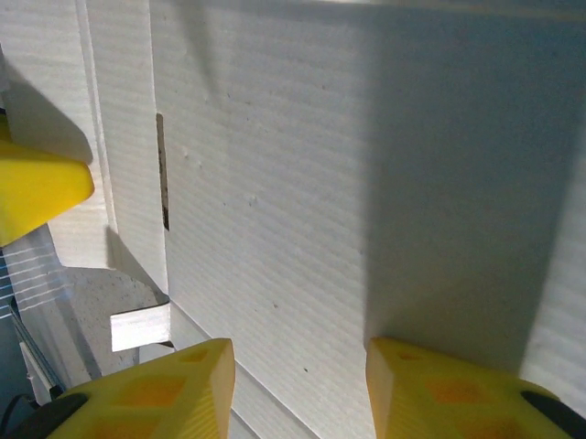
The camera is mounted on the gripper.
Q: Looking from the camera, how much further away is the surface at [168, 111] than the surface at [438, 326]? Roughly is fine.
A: 5 cm.
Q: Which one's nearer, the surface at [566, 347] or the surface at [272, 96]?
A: The surface at [566, 347].
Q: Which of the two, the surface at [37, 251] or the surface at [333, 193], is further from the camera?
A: The surface at [37, 251].
